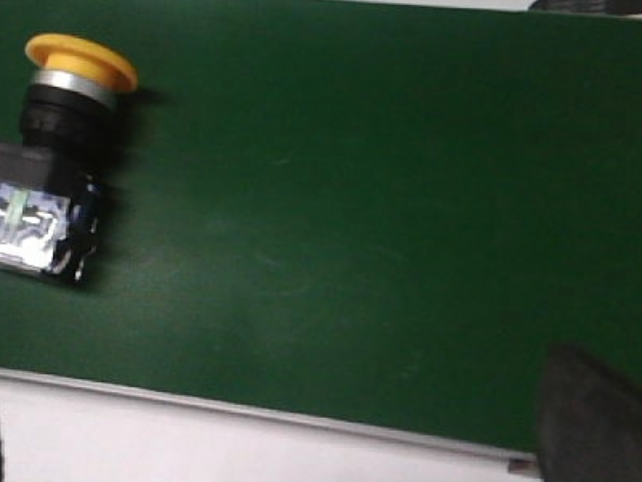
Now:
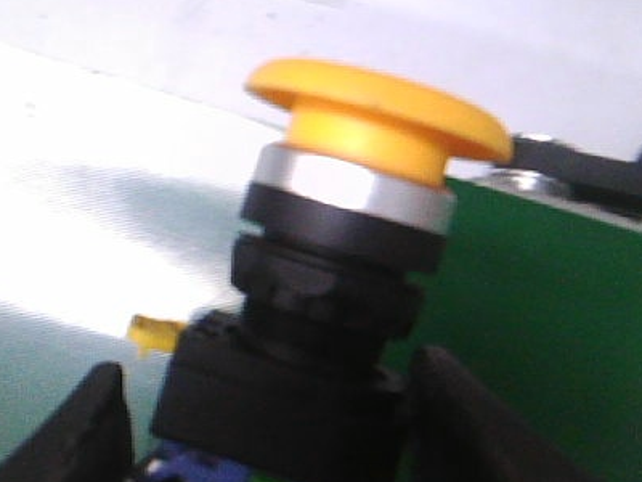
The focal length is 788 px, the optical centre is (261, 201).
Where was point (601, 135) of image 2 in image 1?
hidden
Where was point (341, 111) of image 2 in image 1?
moved
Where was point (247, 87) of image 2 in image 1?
moved
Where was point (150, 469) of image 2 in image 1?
on the gripper
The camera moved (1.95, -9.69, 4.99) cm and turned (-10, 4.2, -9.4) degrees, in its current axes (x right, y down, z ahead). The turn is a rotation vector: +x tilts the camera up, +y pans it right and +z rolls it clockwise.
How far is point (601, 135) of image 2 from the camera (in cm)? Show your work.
In image 1: hidden, so can't triangulate
Depth by eye ≈ 30.1 cm
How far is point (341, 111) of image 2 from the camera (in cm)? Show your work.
In image 1: it moved, so can't triangulate
Depth by eye ≈ 10.5 cm
